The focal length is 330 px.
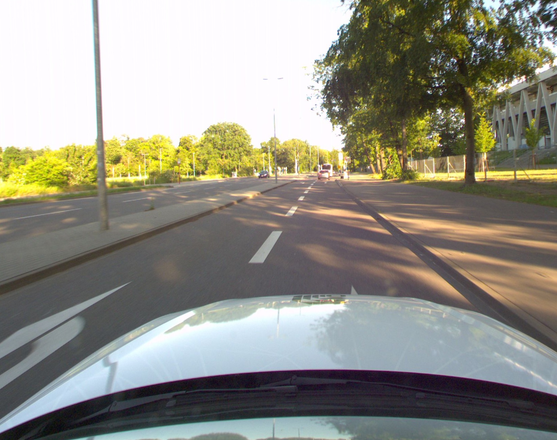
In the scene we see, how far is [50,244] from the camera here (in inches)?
282

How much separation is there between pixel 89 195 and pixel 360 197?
1686cm

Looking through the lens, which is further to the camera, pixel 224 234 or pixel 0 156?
pixel 0 156

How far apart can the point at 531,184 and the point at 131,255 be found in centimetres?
1694

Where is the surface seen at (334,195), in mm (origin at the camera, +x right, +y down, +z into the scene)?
(3485, -1484, 19577)

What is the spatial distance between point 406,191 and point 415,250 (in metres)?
12.6

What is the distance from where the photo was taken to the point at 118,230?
868 cm

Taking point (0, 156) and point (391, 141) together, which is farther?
point (0, 156)

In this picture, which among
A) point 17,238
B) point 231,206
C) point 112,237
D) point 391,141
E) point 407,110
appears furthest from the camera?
point 391,141

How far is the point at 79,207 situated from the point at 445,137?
61.9 m

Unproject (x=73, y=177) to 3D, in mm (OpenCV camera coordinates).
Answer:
(-19050, -4198, 33211)

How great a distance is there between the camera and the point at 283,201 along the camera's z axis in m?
16.3

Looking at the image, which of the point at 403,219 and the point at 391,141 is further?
the point at 391,141

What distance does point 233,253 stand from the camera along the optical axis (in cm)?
643

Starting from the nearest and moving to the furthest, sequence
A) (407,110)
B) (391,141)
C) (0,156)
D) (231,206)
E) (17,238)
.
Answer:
(17,238)
(231,206)
(407,110)
(391,141)
(0,156)

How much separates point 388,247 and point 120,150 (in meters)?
41.2

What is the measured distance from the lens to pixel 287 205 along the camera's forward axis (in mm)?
14363

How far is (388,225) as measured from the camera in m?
8.82

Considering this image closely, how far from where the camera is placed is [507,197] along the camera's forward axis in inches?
445

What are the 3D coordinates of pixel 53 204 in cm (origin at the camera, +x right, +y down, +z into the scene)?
(-1072, -86, 1733)

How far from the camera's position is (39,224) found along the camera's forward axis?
10969 mm

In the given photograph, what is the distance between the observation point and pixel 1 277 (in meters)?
5.13

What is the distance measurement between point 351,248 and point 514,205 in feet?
21.7
